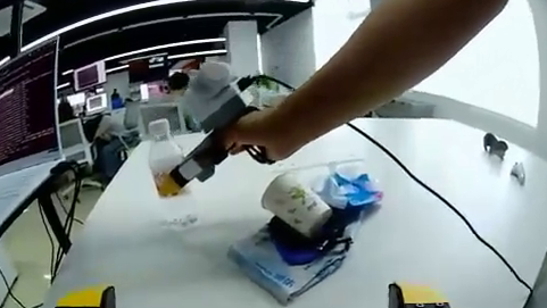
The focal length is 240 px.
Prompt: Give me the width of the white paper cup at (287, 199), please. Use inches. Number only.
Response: 2.1

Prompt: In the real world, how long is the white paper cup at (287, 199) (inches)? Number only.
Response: 3.5

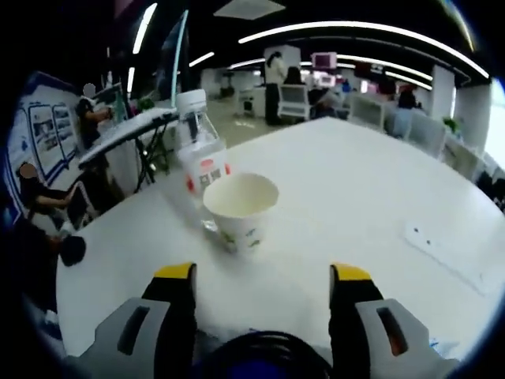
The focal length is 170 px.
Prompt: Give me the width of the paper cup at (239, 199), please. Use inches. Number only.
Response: 2.5

